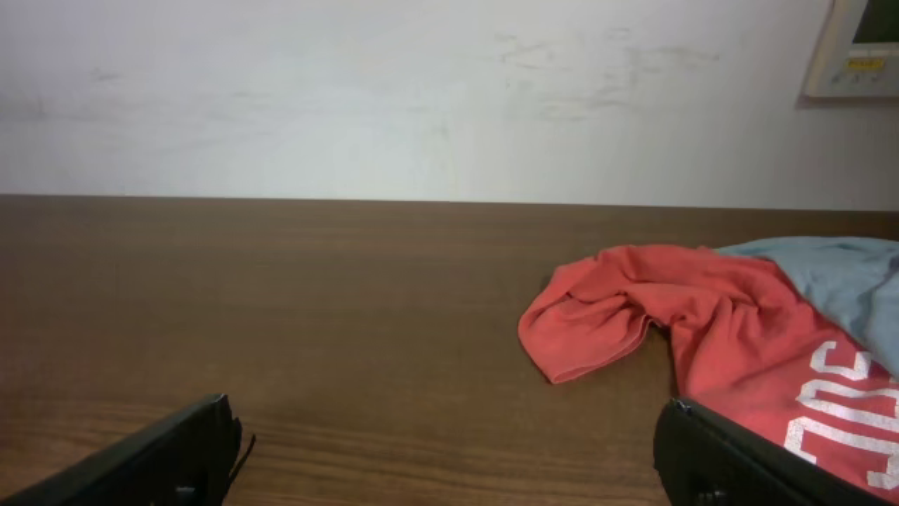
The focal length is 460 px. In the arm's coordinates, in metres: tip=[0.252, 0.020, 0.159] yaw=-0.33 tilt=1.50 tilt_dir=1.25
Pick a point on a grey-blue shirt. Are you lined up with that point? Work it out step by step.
Grey-blue shirt: at (843, 274)
Going straight down, the gripper lands: below the picture
Offset right in the picture ≈ 0.289 m
Offset up in the picture ≈ 0.221 m
Picture right, in the arm's axes = (cos(yaw), sin(yaw)) = (cos(-0.33), sin(-0.33)) = (0.946, -0.324)
Picture up, in the arm's axes = (-sin(yaw), cos(yaw)) = (0.324, 0.946)
Move = offset right × picture right + offset up × picture up = 0.289 × (0.946, -0.324) + 0.221 × (0.324, 0.946) = (0.345, 0.115) m
Target = tip + move = (0.252, 0.020) + (0.345, 0.115) = (0.597, 0.135) m
Distance to move = √(0.345² + 0.115²) = 0.364 m
Lined up (within 0.02 m)? 0.364 ≥ 0.02, so no
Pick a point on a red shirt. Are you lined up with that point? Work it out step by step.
Red shirt: at (687, 293)
Going straight down, the gripper lands: below the picture
Offset right in the picture ≈ 0.189 m
Offset up in the picture ≈ 0.241 m
Picture right, in the arm's axes = (cos(yaw), sin(yaw)) = (cos(-0.33), sin(-0.33)) = (0.946, -0.324)
Picture up, in the arm's axes = (-sin(yaw), cos(yaw)) = (0.324, 0.946)
Move = offset right × picture right + offset up × picture up = 0.189 × (0.946, -0.324) + 0.241 × (0.324, 0.946) = (0.257, 0.167) m
Target = tip + move = (0.252, 0.020) + (0.257, 0.167) = (0.509, 0.187) m
Distance to move = √(0.257² + 0.167²) = 0.306 m
Lined up (within 0.02 m)? 0.306 ≥ 0.02, so no
